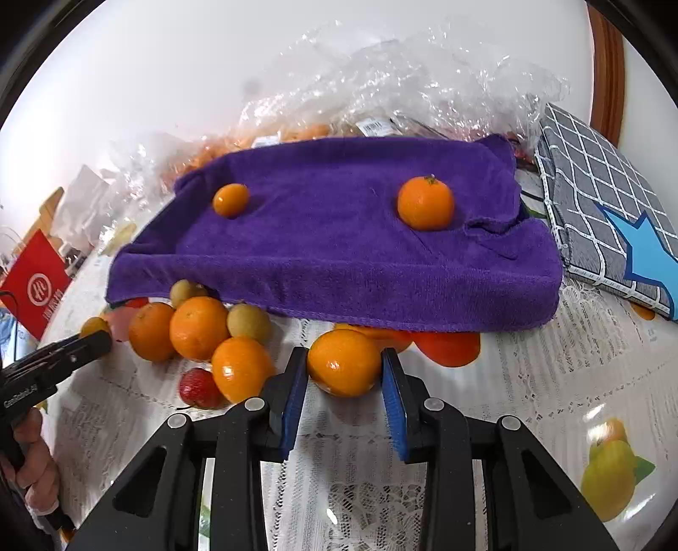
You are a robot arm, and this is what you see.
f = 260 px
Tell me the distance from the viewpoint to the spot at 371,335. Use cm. Looks like 14 cm.
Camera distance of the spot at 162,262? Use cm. The depth is 15 cm.
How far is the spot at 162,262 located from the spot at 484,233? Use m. It's about 0.23 m.
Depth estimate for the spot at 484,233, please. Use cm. 16 cm.
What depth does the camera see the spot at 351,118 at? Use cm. It's about 30 cm away.
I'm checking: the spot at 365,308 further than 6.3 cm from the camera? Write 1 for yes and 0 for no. 1
